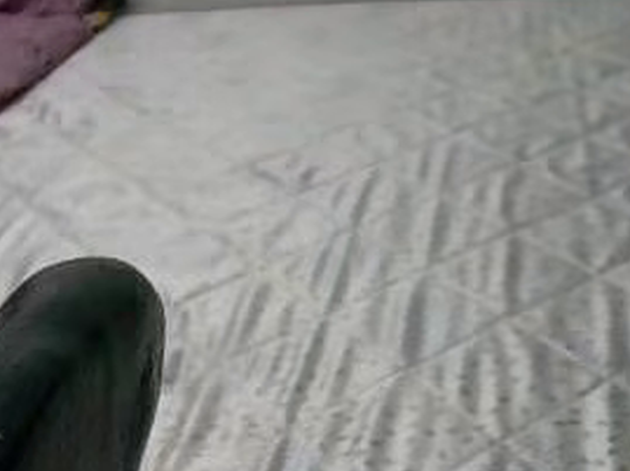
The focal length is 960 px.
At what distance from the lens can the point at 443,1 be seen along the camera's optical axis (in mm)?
1364

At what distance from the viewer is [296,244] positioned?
82.8cm

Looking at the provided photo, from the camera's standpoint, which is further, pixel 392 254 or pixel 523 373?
pixel 392 254

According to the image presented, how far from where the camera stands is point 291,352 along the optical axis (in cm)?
69.6

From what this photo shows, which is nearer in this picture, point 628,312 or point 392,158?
point 628,312

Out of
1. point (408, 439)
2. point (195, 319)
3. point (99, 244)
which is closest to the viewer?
point (408, 439)

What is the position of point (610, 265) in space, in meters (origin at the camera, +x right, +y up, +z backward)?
(0.235, -0.024, -0.737)

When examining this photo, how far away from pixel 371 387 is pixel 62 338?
577 mm

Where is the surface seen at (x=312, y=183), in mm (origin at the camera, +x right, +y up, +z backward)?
(-1, 49, -921)

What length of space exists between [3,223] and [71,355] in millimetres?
905

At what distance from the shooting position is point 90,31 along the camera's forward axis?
4.580 ft

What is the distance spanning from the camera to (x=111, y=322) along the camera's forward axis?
0.299 feet

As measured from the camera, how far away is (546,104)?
1.016 metres

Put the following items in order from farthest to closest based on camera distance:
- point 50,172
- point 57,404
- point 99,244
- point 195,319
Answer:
point 50,172
point 99,244
point 195,319
point 57,404

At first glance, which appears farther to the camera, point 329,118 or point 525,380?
point 329,118

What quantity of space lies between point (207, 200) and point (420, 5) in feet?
1.903

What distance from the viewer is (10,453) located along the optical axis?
0.069 metres

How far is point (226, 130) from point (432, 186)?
277mm

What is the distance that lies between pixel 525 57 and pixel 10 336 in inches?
43.83

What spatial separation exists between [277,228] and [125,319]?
30.05 inches

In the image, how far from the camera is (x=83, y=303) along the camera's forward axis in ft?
0.298

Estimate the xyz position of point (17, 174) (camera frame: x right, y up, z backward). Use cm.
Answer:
(-31.1, 6.3, -103.6)

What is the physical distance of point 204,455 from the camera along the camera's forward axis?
0.616 meters
